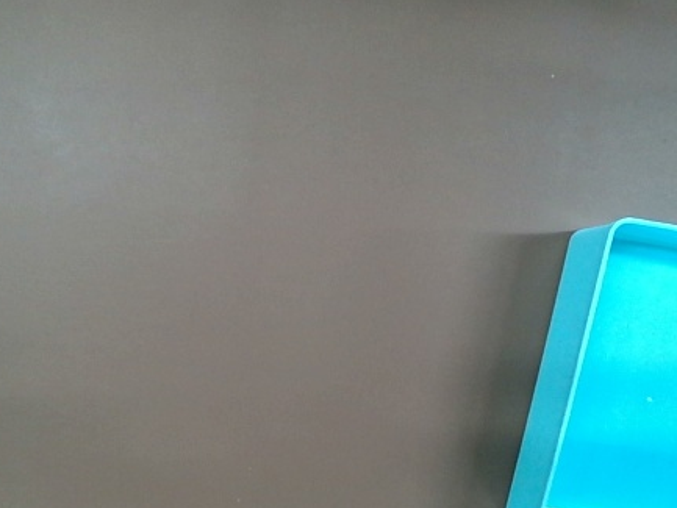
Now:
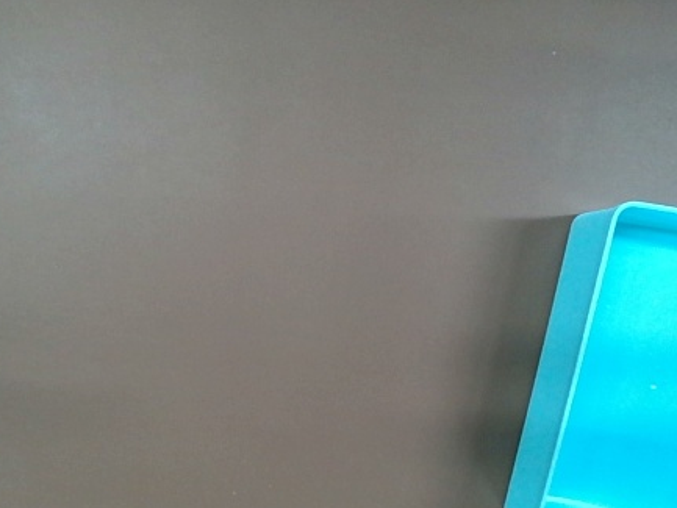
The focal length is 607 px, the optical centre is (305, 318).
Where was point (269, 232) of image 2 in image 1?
[277, 244]
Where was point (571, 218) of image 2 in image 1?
[569, 234]
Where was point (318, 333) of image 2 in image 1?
[323, 344]
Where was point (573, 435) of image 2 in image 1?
[571, 446]
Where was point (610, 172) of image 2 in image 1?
[607, 191]
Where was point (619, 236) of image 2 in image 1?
[616, 252]
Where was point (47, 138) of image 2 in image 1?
[63, 151]
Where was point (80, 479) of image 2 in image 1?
[87, 484]
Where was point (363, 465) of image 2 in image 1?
[365, 473]
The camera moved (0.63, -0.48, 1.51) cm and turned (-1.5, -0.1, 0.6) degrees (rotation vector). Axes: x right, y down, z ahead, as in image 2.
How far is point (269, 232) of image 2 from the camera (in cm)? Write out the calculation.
Same point in image 1: (277, 244)
Lens distortion: small
With the camera's turn undone = (277, 244) rotated by (1.5, 0.1, -0.6) degrees = (277, 228)
Shift in x = 277 − 269 = 8 px, too small to triangulate
Depth by eye ≈ 55.9 cm
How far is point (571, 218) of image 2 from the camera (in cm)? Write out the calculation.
Same point in image 1: (569, 234)
Lens distortion: small
With the camera's turn undone = (569, 234) rotated by (1.5, 0.1, -0.6) degrees = (570, 215)
Shift in y = 215 − 218 = -3 px, too small to triangulate
Depth by eye ≈ 54.6 cm
